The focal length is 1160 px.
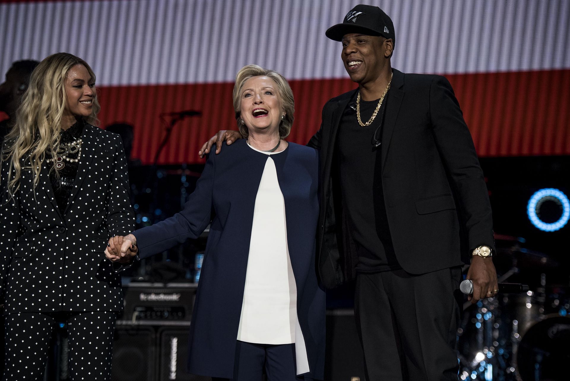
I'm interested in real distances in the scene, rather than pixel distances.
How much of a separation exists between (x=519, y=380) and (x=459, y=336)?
1.18 m

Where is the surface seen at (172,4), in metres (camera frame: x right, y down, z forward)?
(-1.09, -1.79, 11.21)

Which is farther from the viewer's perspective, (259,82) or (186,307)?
(186,307)

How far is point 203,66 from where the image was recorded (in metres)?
11.2

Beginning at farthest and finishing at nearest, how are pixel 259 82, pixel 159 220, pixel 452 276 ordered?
pixel 159 220 → pixel 259 82 → pixel 452 276

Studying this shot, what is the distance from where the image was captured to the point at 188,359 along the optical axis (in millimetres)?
4324

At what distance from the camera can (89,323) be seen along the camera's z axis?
13.6ft

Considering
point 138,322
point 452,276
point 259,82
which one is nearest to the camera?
point 452,276

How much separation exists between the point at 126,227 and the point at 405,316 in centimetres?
116

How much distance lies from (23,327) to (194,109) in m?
7.43

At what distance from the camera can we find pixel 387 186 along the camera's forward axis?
387cm

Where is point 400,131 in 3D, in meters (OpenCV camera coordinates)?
(0.40, -0.20, 3.99)

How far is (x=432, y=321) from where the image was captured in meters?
3.73

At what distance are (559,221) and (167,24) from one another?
13.6ft

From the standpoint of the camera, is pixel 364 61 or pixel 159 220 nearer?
pixel 364 61

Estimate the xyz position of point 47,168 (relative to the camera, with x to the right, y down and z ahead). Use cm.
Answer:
(-89, -8, 438)

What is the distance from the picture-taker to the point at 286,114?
4.80 metres

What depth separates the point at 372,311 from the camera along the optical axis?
3980 millimetres

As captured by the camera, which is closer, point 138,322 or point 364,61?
point 364,61

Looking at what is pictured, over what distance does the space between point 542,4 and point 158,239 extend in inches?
262

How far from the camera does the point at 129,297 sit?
8070mm

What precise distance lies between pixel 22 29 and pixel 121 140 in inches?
284

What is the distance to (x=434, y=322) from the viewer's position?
3.74m
